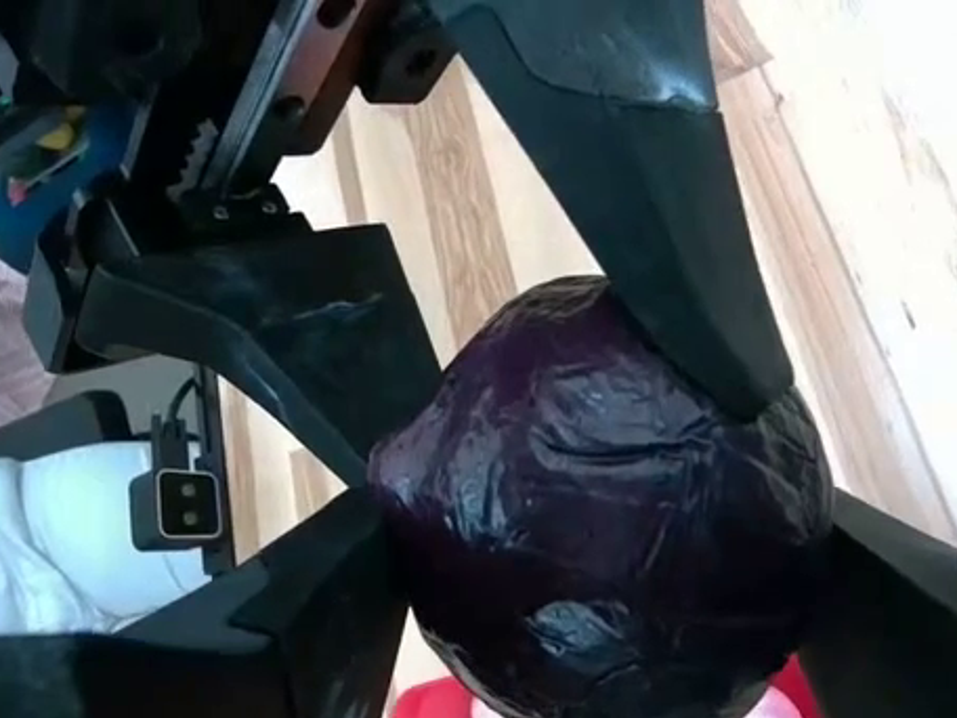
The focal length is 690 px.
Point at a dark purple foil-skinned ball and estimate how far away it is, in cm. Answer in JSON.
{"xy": [609, 515], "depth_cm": 7.1}
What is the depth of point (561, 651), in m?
0.08
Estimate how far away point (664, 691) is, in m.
0.08
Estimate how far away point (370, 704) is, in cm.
8.3
